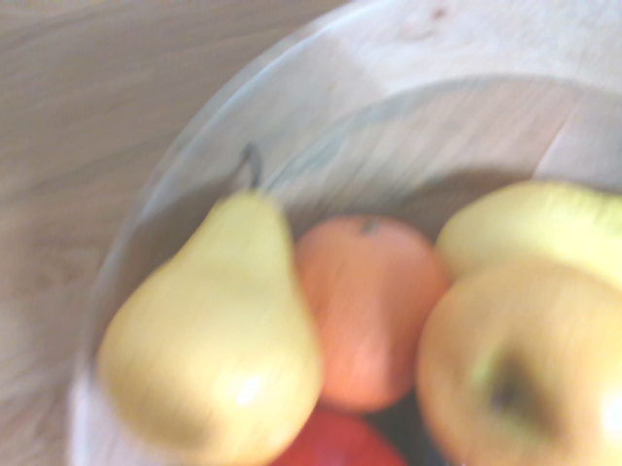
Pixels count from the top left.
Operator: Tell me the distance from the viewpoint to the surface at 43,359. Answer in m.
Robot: The surface at 43,359 appears at a camera distance of 0.314 meters.
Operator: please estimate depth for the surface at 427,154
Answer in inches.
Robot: The depth of the surface at 427,154 is 11.3 inches.
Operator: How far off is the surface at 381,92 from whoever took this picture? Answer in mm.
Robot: In this image, the depth of the surface at 381,92 is roughly 280 millimeters.
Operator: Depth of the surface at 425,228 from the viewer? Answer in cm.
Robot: The camera sees the surface at 425,228 at a depth of 29.4 centimeters.
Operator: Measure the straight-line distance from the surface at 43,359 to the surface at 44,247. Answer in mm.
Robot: The surface at 44,247 lies at a distance from the surface at 43,359 of about 60 millimeters.
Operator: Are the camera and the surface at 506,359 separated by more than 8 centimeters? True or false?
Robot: True
